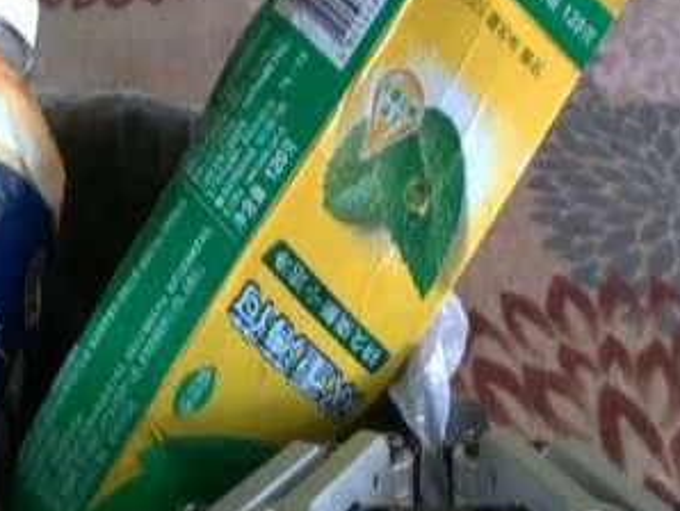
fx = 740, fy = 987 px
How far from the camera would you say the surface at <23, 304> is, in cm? 20.1
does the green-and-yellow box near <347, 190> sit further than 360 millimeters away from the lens No
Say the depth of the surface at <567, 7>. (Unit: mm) 170
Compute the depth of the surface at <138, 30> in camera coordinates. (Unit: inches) 45.0
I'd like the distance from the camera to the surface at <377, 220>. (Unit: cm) 16.9
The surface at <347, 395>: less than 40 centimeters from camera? Yes
